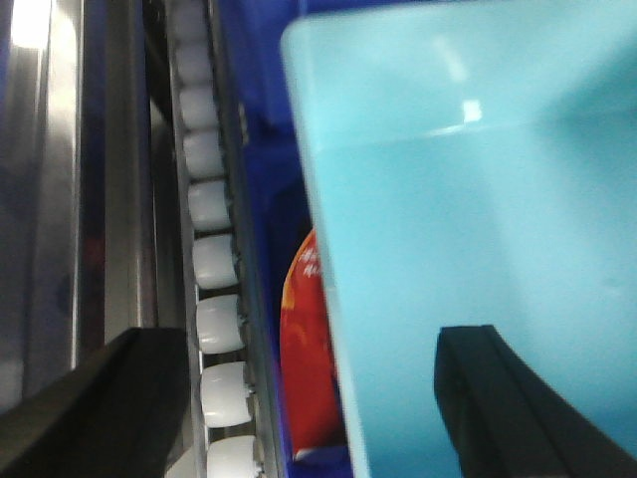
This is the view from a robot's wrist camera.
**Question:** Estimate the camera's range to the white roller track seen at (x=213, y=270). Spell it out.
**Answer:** two hundred ninety-three millimetres

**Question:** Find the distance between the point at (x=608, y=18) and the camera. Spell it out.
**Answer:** two hundred thirty-six millimetres

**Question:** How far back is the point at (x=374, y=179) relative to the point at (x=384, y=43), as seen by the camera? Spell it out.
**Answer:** sixty-three millimetres

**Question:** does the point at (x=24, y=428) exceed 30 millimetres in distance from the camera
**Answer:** yes

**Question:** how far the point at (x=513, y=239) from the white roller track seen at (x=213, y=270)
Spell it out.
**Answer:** one hundred seventy-five millimetres

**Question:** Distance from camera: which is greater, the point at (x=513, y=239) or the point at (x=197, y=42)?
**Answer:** the point at (x=197, y=42)

